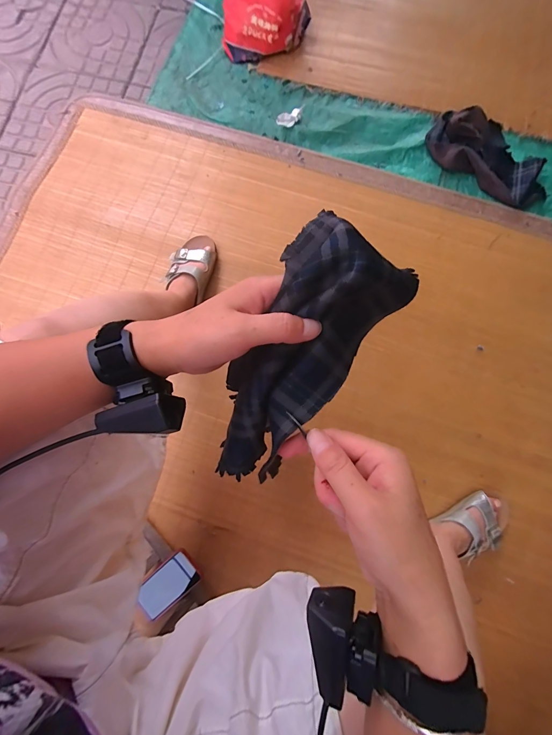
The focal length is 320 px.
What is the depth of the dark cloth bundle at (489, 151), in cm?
87.8
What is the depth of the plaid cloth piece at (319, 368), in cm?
25.8
